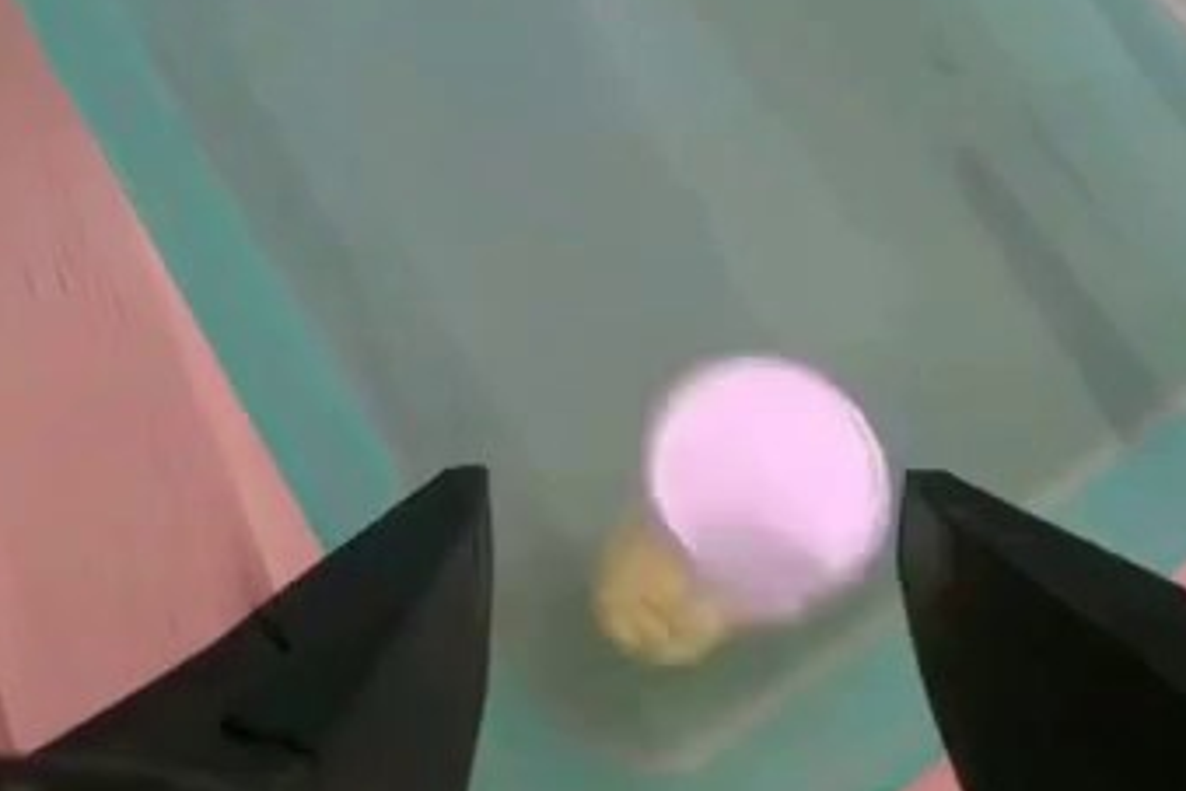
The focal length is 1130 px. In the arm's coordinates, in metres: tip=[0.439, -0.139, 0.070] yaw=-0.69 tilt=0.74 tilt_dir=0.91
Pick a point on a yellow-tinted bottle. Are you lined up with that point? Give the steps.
Yellow-tinted bottle: at (743, 516)
Where the gripper would land if lowered straight down: (713, 520)
Gap right in the image ≈ 0.004 m
Gap up in the image ≈ 0.000 m
Image right, in the arm's axes = (cos(yaw), sin(yaw)) = (cos(-0.69), sin(-0.69)) = (0.771, -0.637)
Image up, in the arm's axes = (-sin(yaw), cos(yaw)) = (0.637, 0.771)
Move = gap right × image right + gap up × image up = 0.004 × (0.771, -0.637) + 0.000 × (0.637, 0.771) = (0.003, -0.003) m
Target = tip + move = (0.439, -0.139) + (0.003, -0.003) = (0.442, -0.142) m
Distance to move = √(0.003² + (-0.003)²) = 0.004 m
Lined up (within 0.02 m)? 0.004 < 0.02, so yes
